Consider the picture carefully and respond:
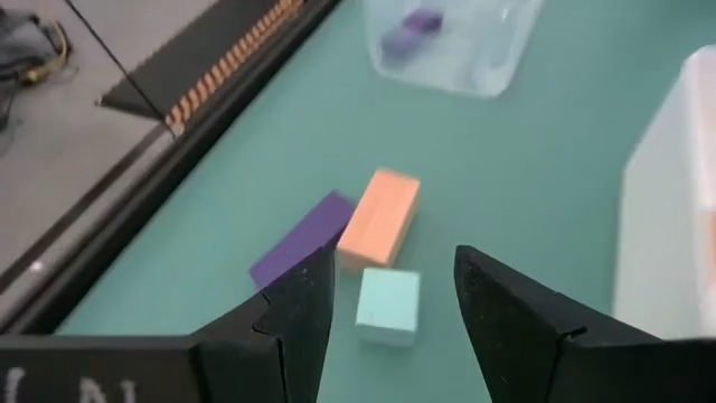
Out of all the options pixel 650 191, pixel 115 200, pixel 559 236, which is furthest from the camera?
pixel 115 200

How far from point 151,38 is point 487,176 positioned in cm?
245.1

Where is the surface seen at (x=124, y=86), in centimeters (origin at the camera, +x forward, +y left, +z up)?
(186.4, 122.8, 61.5)

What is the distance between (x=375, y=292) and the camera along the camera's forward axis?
0.18 m

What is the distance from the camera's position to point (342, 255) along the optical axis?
0.671ft

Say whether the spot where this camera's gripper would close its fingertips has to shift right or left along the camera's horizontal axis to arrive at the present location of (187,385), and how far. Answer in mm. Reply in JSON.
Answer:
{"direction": "left", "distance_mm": 28}

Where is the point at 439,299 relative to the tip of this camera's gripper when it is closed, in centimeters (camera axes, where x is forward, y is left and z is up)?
(10.0, -3.5, -3.5)

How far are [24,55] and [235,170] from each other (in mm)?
2769

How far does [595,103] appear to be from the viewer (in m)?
0.29

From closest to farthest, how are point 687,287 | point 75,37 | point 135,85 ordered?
1. point 687,287
2. point 135,85
3. point 75,37

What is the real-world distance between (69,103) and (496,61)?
7.342ft

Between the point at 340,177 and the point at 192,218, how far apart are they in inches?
4.26

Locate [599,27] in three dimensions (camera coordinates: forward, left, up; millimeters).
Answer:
(343, -228, 170)

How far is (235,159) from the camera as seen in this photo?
28.3cm

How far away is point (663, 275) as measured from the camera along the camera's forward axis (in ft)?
0.49

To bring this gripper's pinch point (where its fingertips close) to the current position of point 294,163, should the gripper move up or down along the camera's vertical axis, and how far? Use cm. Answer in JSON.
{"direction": "up", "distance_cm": 5.0}

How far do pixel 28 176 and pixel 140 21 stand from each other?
1.22 meters

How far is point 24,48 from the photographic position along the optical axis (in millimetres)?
2153

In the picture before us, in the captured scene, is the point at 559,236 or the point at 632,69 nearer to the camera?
the point at 559,236

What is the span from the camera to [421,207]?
24.7cm

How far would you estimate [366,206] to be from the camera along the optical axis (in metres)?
0.21

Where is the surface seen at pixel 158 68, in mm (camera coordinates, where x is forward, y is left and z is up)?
(1894, 1069, 718)

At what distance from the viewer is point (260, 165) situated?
278 millimetres

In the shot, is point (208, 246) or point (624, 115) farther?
point (624, 115)

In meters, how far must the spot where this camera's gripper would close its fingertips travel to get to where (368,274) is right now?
0.08

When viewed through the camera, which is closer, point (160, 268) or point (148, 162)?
point (160, 268)

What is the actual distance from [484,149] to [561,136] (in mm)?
59
